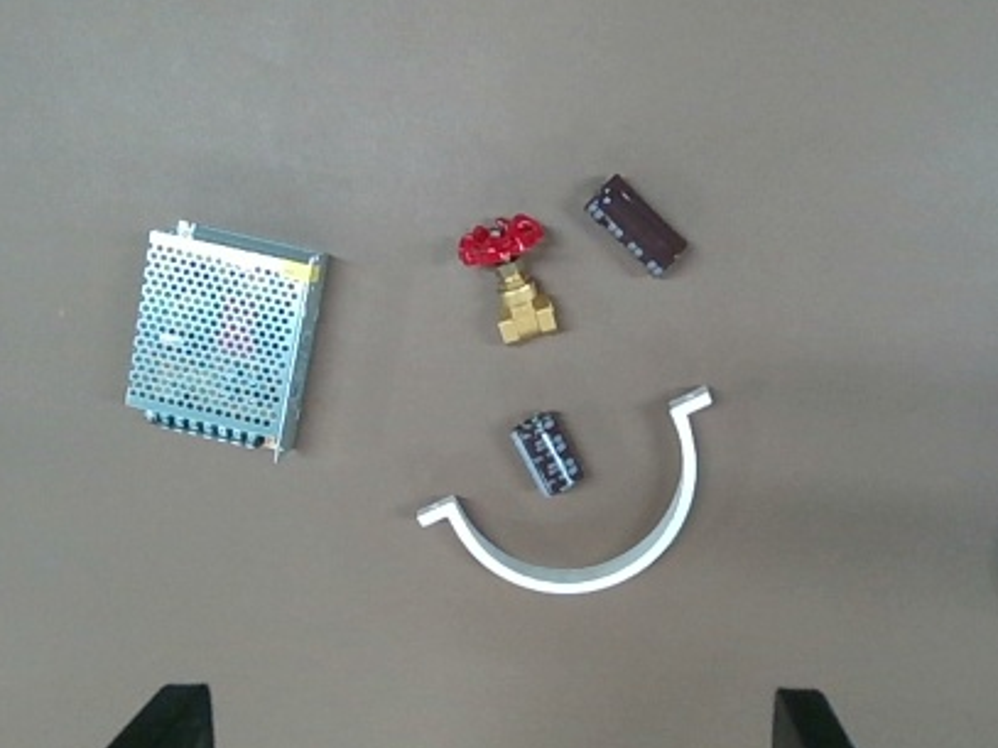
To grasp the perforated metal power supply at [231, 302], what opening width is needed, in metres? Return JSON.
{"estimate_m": 0.104}
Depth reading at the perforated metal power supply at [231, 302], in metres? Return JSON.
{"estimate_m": 0.571}
